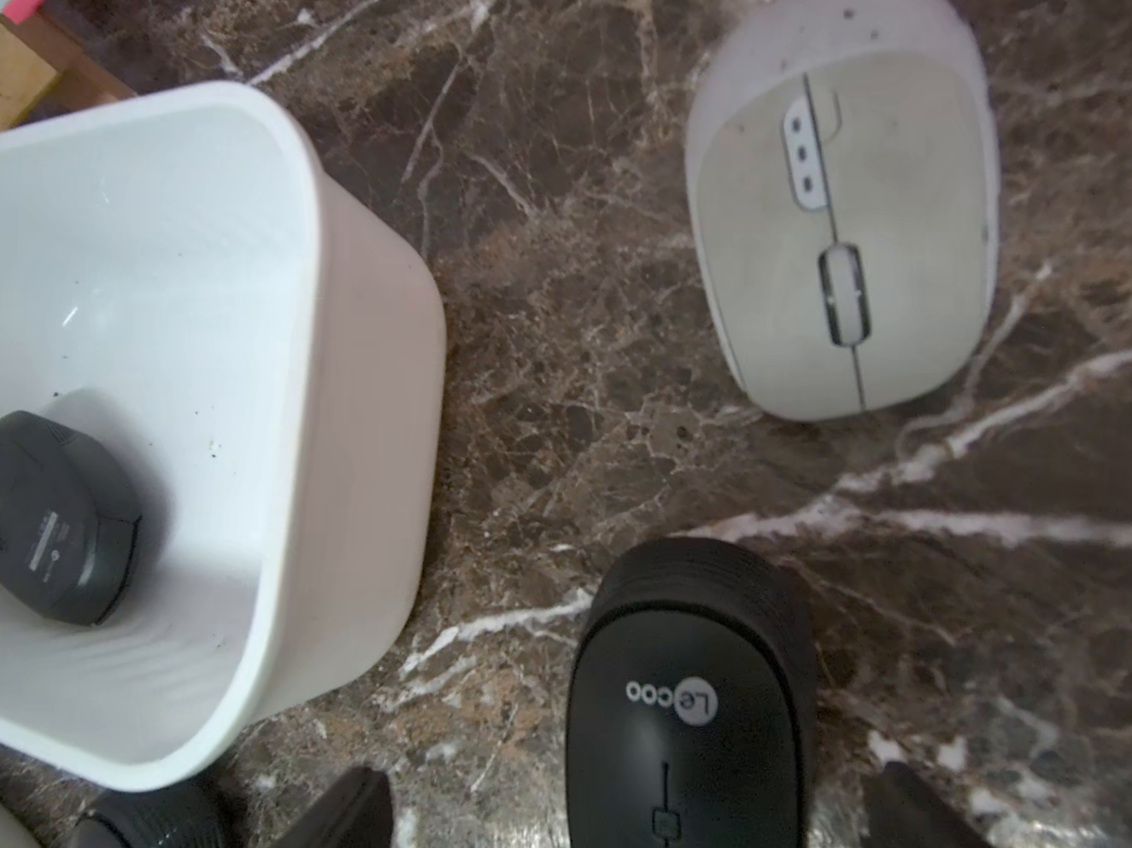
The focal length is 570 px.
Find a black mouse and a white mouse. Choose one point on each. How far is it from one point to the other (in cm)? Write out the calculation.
Black mouse: pixel (695, 682), depth ≈ 12.5 cm
White mouse: pixel (843, 156), depth ≈ 11.6 cm
Difference in the image plane ≈ 10.6 cm
Depth difference = 12.5 - 11.6 = 0.9 cm
Total distance = √(difference in the image plane² + depth difference²) = √(10.6² + 0.9²) = 10.6 cm
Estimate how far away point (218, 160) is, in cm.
17.4
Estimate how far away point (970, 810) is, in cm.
13.1
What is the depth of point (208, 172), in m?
0.182
